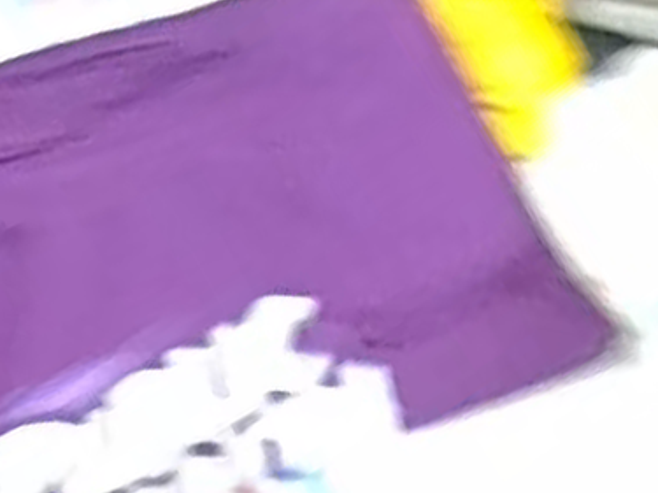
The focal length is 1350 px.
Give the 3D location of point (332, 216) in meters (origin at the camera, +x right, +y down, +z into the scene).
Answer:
(0.002, -0.018, 0.841)

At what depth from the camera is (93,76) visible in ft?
2.936

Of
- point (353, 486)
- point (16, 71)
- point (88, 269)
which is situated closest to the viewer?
point (353, 486)

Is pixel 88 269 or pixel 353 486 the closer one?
pixel 353 486

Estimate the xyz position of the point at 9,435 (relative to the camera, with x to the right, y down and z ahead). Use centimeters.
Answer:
(-17.9, 10.6, 74.3)

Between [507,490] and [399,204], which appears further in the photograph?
[399,204]

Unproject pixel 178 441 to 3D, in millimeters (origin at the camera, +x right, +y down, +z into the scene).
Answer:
(-84, 109, 745)

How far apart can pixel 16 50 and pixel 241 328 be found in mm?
279

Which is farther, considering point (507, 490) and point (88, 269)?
point (88, 269)

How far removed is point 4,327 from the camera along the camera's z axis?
0.780 meters

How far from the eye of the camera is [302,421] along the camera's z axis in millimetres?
758

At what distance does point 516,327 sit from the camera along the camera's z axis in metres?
0.797

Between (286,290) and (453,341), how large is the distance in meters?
0.105

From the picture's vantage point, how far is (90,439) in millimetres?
744

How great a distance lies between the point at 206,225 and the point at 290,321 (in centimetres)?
9.1

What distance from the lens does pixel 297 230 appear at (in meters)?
0.839

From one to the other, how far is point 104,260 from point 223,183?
0.094m

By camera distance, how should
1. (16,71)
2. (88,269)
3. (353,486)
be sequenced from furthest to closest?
(16,71)
(88,269)
(353,486)

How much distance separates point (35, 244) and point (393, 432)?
0.819 feet

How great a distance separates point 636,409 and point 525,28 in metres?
0.255

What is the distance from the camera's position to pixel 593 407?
76.9cm

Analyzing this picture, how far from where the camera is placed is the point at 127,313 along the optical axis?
2.612ft

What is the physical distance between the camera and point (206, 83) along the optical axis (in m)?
0.901
